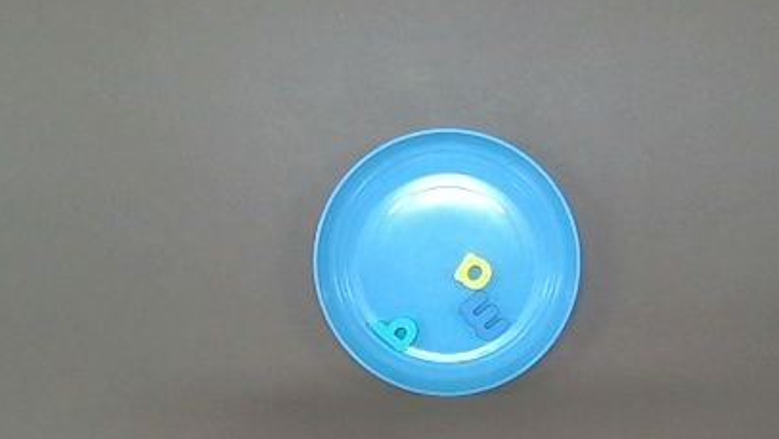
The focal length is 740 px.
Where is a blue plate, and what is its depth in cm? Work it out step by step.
Position in the image: (448, 261)
Opposite edges: (314, 261), (578, 261)
Apparent span = 578 − 314 = 264 px
Actual span ≈ 19.6 cm
Depth = focal length × actual span / apparent span = 740 × 19.6 / 264 = 54.9 cm
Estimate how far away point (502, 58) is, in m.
0.55
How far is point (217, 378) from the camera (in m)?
0.59
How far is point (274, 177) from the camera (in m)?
0.57
